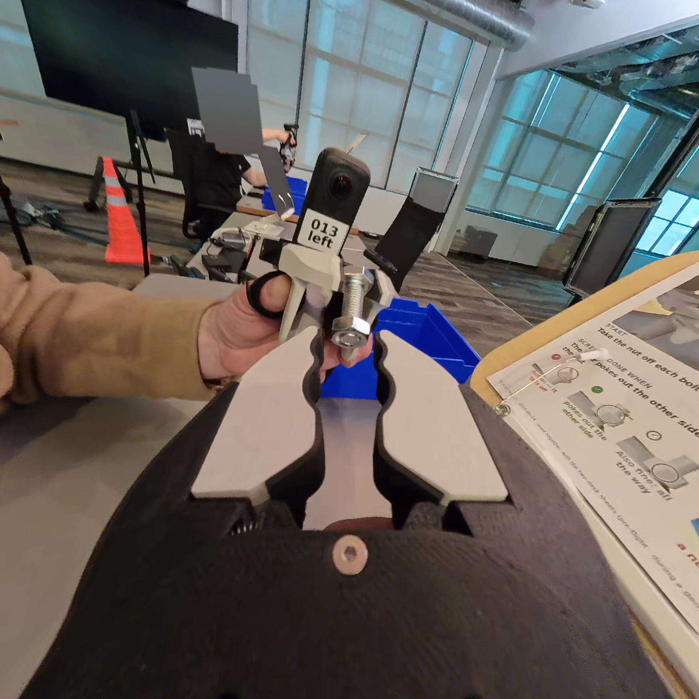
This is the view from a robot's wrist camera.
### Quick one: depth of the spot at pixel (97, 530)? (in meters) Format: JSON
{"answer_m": 0.255}

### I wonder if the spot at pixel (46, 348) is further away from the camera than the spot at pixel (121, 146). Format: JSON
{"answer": false}

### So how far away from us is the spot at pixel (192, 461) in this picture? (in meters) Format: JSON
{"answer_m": 0.070}

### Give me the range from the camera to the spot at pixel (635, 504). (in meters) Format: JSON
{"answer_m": 0.168}

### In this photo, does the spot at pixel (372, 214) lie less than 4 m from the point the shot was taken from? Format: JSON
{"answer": false}

